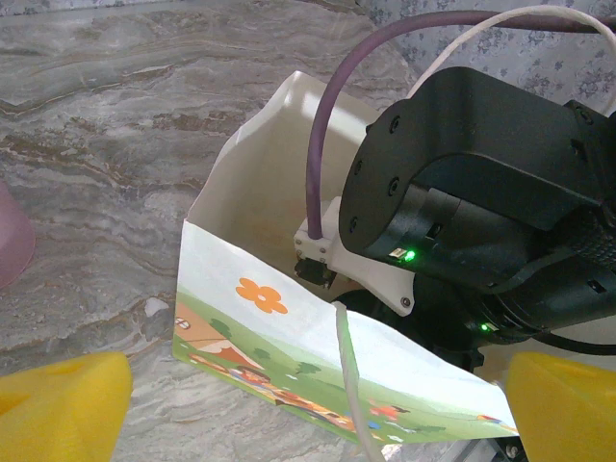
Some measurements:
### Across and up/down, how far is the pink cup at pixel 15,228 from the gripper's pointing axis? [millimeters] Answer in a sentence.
To center the pink cup at pixel 15,228 on the tool axis, the gripper moves 260 mm to the left and 65 mm down.

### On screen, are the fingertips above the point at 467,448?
Yes.

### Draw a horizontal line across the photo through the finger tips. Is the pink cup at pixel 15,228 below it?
No.

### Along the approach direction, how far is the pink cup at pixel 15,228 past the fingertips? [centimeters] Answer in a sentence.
Only counting the approach direction, the pink cup at pixel 15,228 is forward of the fingertip plane by 22.0 cm.

